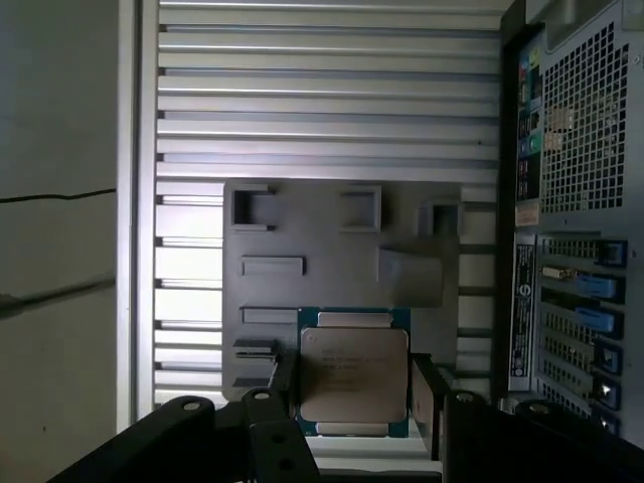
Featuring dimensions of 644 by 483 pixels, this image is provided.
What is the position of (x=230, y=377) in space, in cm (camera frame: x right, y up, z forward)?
(-8.6, -12.2, 36.9)

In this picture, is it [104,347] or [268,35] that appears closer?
[268,35]

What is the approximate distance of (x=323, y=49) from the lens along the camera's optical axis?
0.366 meters

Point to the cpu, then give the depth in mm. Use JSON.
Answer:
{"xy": [354, 373], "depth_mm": 157}

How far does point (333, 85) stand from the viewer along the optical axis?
0.367 m

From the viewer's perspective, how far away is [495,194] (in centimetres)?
36.8

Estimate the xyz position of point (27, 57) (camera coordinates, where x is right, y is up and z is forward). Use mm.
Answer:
(-899, 574, 1198)

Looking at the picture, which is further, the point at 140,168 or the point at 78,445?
the point at 78,445

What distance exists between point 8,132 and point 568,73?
58.43 inches

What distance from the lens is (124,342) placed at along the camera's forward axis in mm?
375

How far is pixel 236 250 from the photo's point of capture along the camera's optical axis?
0.366m

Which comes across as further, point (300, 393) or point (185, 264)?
point (185, 264)

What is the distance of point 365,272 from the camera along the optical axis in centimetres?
36.6

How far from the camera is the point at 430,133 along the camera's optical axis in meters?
0.367

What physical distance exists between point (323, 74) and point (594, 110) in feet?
0.722

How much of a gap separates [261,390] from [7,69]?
1.547m

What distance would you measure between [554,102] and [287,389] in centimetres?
29.2

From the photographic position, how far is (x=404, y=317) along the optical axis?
166 mm
